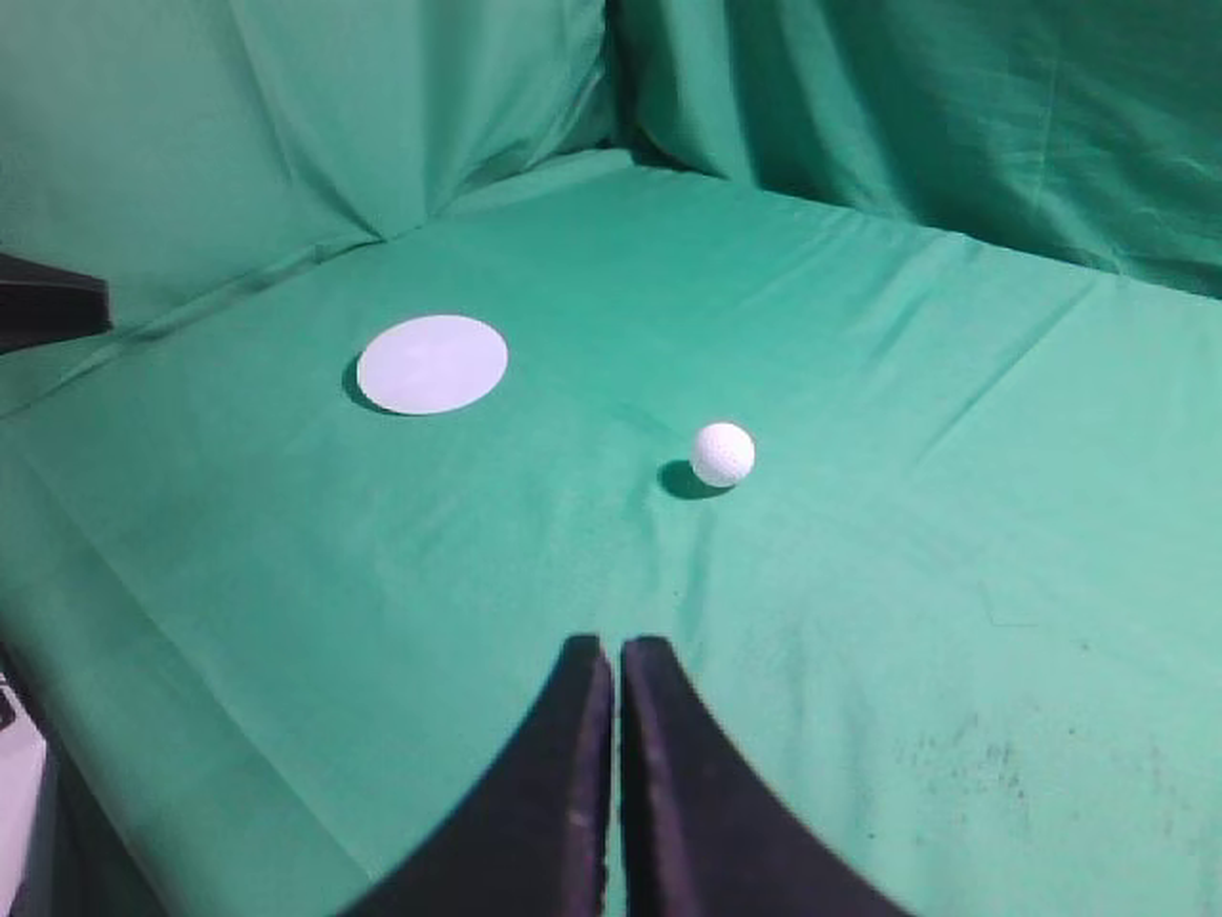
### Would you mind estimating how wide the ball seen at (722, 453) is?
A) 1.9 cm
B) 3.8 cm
B) 3.8 cm

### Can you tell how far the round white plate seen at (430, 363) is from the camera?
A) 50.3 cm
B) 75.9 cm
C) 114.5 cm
B) 75.9 cm

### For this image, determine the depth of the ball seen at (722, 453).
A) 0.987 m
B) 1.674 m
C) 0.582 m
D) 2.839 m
C) 0.582 m

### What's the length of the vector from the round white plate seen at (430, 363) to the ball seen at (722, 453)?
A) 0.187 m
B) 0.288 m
B) 0.288 m

